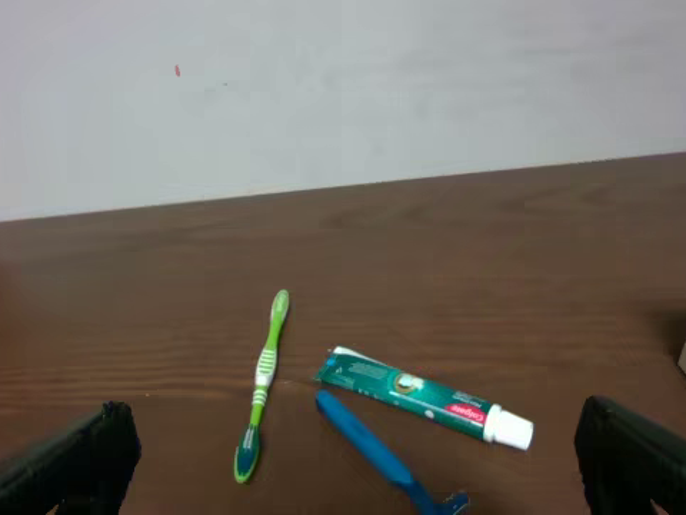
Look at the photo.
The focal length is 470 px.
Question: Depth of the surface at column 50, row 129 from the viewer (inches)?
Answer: 22.4 inches.

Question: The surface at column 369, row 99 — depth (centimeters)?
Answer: 55.1 centimeters.

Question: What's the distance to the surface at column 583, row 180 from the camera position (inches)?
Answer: 21.6 inches.

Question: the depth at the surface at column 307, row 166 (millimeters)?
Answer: 597 millimeters.

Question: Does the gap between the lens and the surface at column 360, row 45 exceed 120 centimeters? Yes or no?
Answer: No.

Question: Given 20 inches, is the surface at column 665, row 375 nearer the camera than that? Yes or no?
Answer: Yes.

